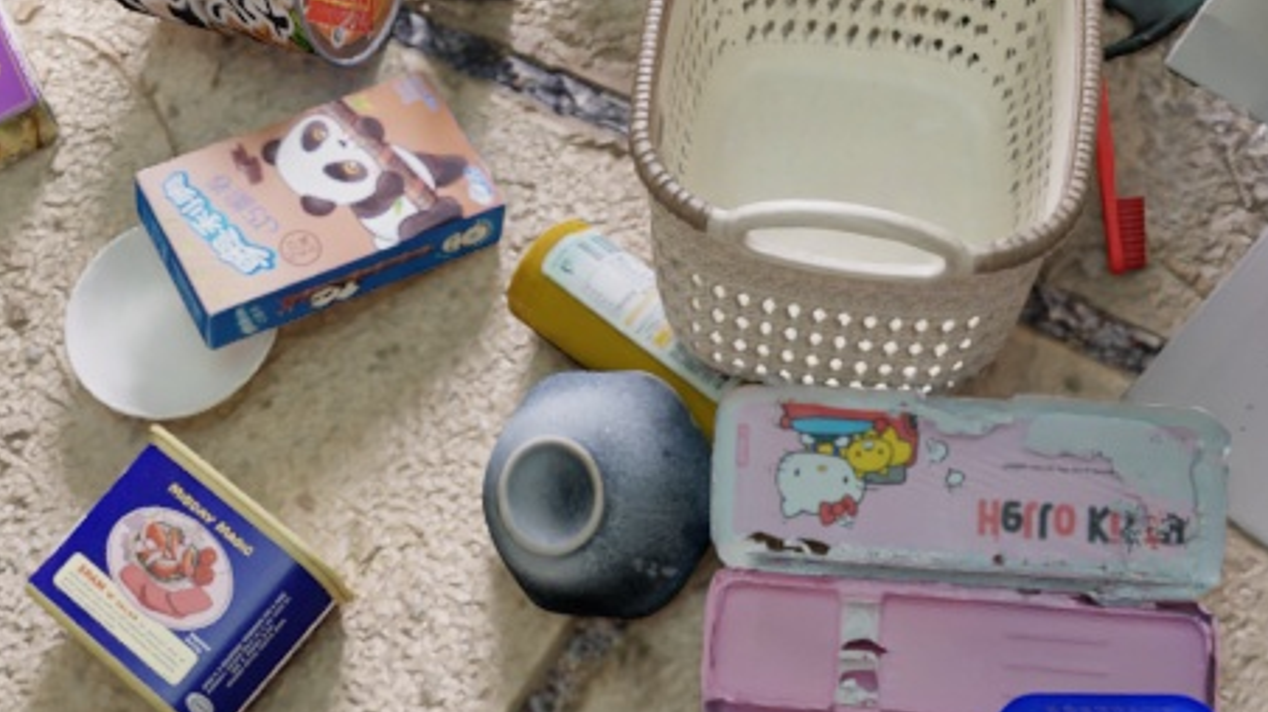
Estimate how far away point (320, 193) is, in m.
1.172
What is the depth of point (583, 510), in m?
1.055
